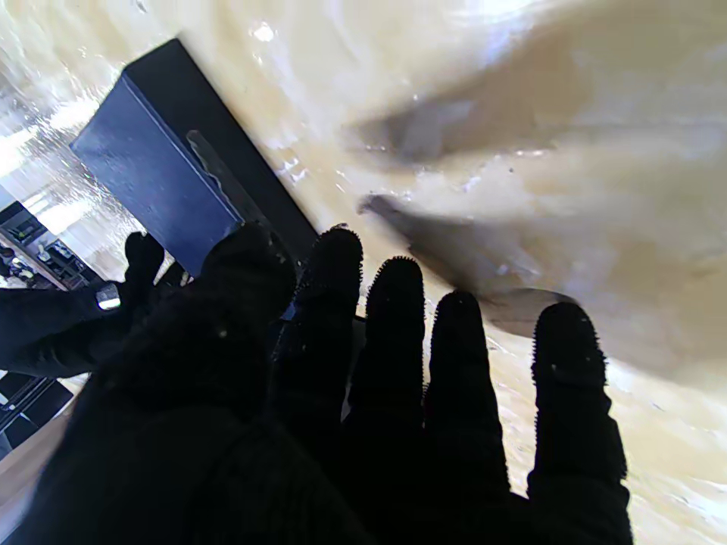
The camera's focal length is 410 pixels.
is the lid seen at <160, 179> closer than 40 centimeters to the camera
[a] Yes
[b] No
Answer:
[a]
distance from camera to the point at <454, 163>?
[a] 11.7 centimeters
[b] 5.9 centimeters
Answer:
[a]
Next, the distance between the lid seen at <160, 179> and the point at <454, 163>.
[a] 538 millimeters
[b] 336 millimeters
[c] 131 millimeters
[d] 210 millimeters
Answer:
[c]
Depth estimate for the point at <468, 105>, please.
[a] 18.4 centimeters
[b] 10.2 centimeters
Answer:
[b]
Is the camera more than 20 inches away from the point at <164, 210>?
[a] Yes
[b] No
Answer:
[b]
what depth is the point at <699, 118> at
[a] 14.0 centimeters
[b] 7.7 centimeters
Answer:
[b]
